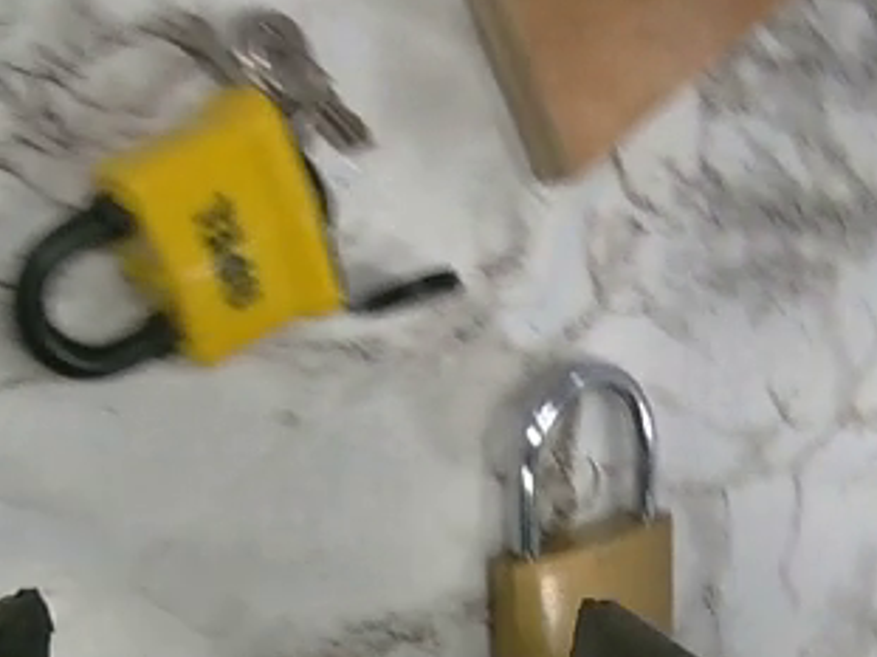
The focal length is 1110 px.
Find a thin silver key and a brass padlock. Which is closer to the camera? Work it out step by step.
Thin silver key: pixel (272, 49), depth ≈ 24.3 cm
Brass padlock: pixel (621, 556), depth ≈ 32.1 cm
Compare the depths: 24.3 < 32.1
Closer to the camera: thin silver key
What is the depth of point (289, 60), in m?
0.25
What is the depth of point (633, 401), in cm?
33.2
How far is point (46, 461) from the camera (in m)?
0.23
